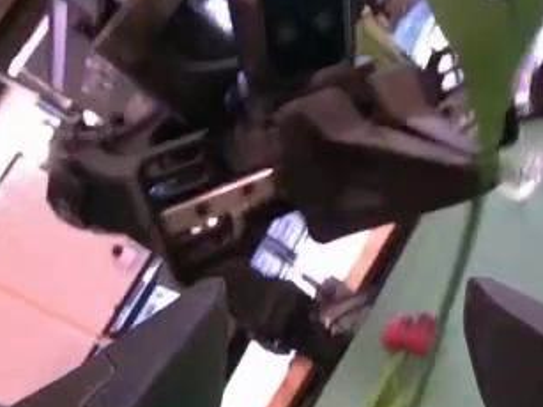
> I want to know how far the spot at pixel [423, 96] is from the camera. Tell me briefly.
From where the picture was taken, the spot at pixel [423, 96] is about 8.9 inches away.
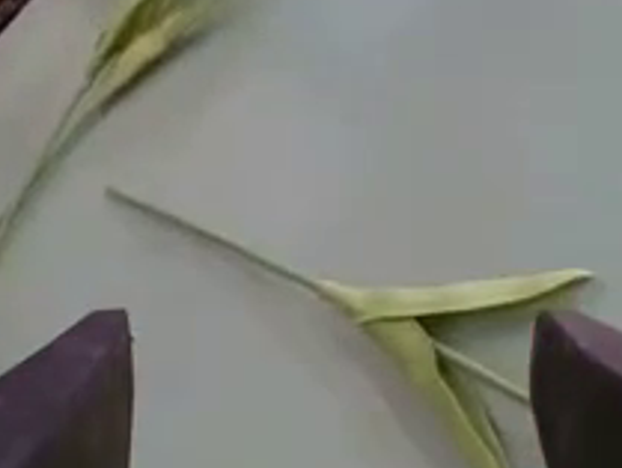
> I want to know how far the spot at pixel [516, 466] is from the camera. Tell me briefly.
From where the picture was taken, the spot at pixel [516, 466] is about 12.1 inches away.
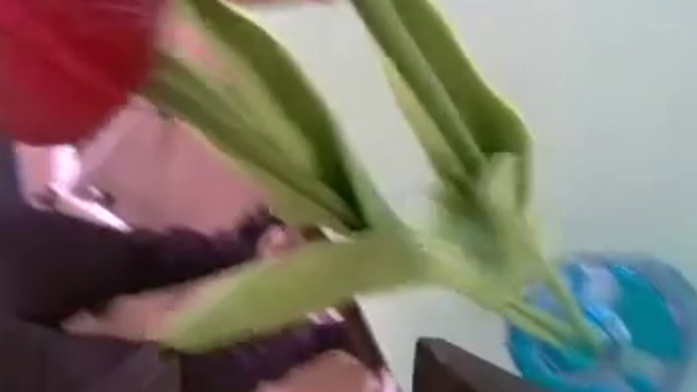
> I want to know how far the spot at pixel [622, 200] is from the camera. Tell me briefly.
From where the picture was taken, the spot at pixel [622, 200] is about 13.1 inches away.
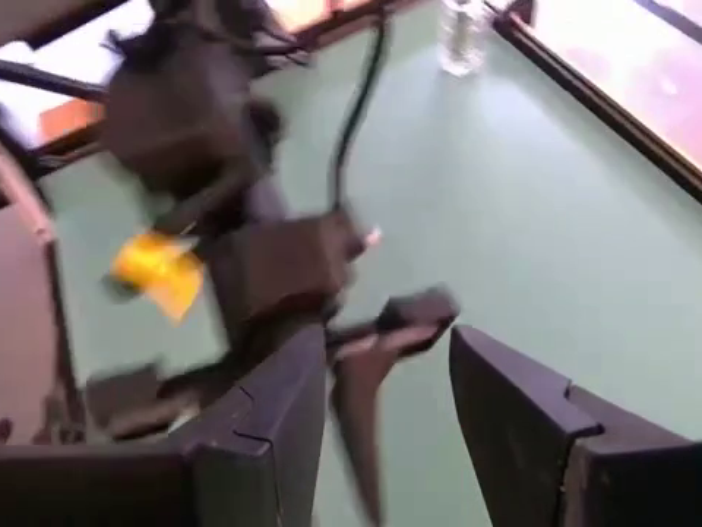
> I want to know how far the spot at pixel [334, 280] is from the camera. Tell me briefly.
From where the picture was taken, the spot at pixel [334, 280] is about 7.7 inches away.
